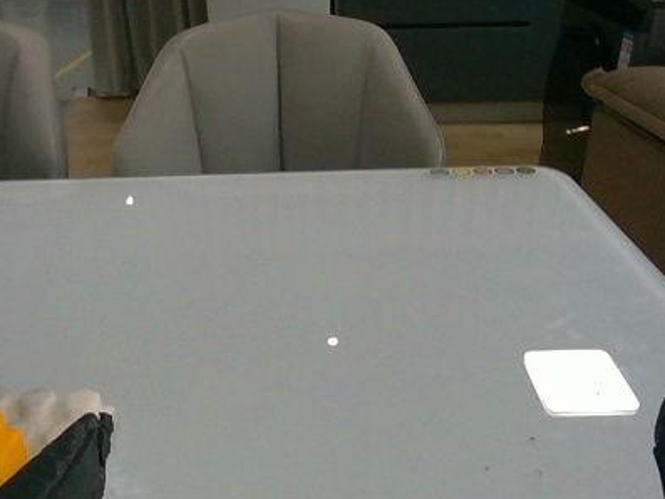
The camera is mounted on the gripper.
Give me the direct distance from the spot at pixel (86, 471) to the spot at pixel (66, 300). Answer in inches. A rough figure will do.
22 in
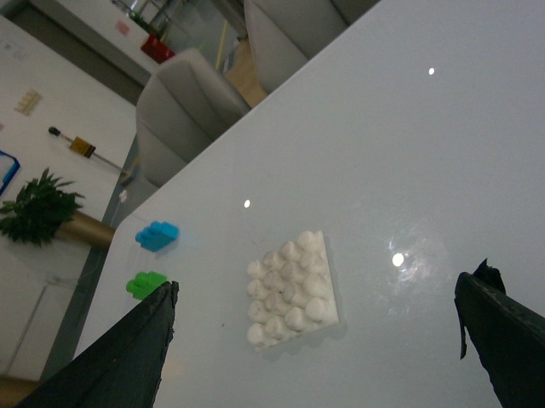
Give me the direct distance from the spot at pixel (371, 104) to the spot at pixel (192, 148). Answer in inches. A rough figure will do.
29 in
